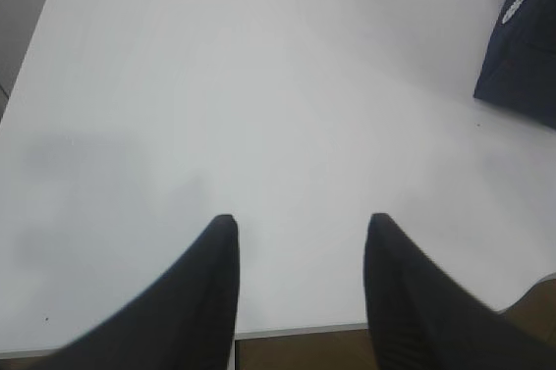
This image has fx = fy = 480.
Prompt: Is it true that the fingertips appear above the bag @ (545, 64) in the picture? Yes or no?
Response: no

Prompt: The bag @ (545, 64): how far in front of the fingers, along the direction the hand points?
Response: 280 millimeters

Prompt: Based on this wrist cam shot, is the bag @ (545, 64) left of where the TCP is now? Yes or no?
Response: no

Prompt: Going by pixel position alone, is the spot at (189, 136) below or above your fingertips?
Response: above

